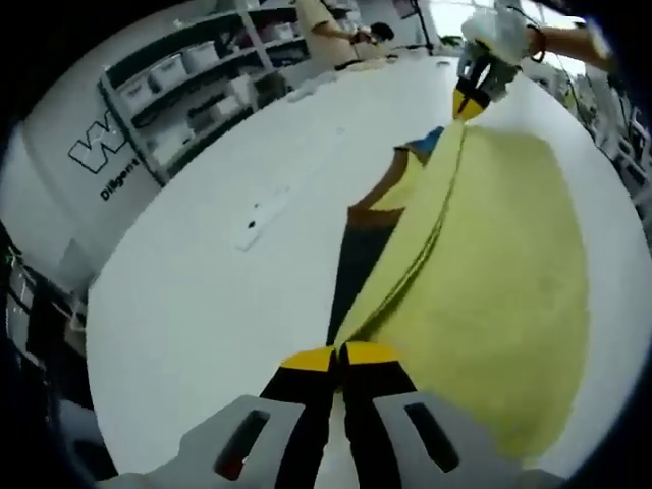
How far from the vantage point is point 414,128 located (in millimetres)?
286

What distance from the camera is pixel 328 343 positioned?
12.7 cm

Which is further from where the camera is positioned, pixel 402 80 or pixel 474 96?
pixel 402 80

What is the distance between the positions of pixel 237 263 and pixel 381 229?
14.6cm

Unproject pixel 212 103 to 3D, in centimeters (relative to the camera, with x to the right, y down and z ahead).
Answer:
(-136.9, -162.7, 184.2)

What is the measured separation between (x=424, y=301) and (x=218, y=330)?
0.554ft

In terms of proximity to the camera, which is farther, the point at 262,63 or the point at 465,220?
the point at 262,63

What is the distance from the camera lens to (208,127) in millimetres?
1460

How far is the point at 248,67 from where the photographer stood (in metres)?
1.942

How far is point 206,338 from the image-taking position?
162mm

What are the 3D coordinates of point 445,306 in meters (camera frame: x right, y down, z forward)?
(0.067, 0.036, 0.110)

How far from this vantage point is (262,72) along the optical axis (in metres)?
2.105

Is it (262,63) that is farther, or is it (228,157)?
(262,63)

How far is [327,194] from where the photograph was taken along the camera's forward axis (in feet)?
0.773

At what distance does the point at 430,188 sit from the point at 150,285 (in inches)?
15.18

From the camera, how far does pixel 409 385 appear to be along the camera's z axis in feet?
0.214

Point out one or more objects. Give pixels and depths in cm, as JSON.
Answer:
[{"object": "white table", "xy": [203, 295], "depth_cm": 19.6}, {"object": "yellow garment", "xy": [509, 275], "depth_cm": 10.7}]

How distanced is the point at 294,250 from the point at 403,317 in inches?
4.61
